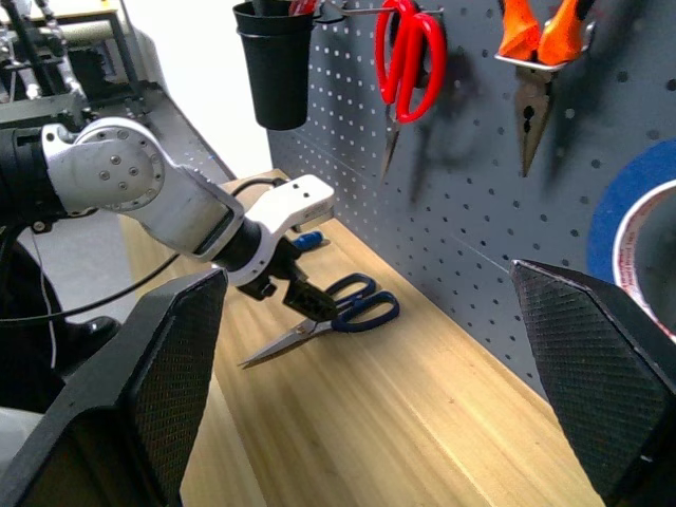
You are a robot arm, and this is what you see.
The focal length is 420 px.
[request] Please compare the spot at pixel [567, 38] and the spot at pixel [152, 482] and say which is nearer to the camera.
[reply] spot at pixel [152, 482]
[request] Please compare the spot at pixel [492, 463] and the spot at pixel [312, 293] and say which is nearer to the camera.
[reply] spot at pixel [492, 463]
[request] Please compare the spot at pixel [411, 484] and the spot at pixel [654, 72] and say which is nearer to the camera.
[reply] spot at pixel [654, 72]
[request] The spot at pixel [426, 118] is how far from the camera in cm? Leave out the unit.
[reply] 35.6
